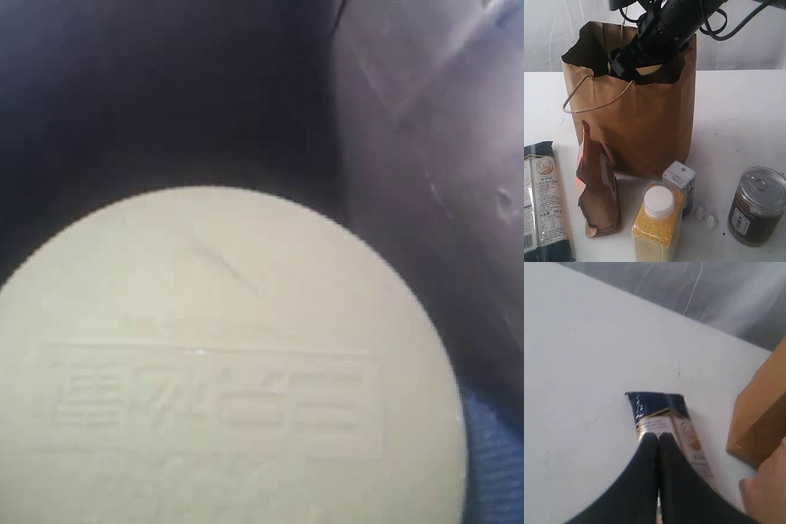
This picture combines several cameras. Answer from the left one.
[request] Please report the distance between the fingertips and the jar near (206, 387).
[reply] 0.05 metres
